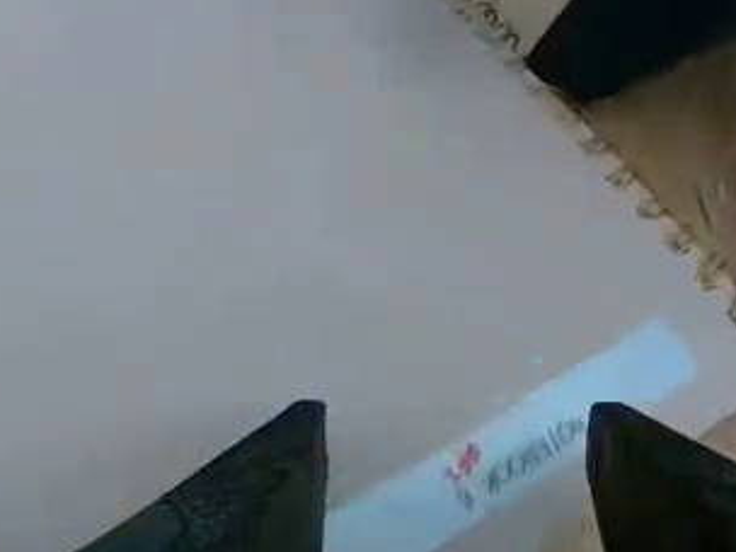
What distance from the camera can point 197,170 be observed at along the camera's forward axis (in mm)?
146

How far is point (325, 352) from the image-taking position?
13.0cm

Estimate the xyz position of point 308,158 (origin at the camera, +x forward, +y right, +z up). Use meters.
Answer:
(0.154, -0.011, 0.023)

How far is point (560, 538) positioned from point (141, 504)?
0.207 feet

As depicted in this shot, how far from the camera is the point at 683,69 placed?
0.662ft

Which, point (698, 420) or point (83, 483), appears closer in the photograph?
point (83, 483)

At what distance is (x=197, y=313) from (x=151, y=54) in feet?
0.202

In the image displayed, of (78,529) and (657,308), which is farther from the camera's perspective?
(657,308)

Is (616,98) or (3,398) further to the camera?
(616,98)

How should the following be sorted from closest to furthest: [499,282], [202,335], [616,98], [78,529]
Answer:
[78,529]
[202,335]
[499,282]
[616,98]

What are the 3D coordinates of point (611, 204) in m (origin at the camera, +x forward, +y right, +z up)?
(0.166, 0.052, 0.015)

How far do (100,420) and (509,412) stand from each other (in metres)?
0.065

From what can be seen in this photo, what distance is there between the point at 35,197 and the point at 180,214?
0.024 metres

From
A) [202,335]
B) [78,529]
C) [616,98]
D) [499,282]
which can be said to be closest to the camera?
[78,529]

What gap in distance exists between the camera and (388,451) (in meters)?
0.122

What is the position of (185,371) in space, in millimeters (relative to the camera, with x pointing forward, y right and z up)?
(122, -28, -15)

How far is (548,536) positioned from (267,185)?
79mm

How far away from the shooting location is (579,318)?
0.479 feet

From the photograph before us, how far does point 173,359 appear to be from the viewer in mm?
123

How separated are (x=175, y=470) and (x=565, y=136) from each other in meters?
0.112

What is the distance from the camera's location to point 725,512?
0.071 m

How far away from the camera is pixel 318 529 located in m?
0.096

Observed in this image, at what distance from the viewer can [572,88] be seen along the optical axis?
18.3 cm
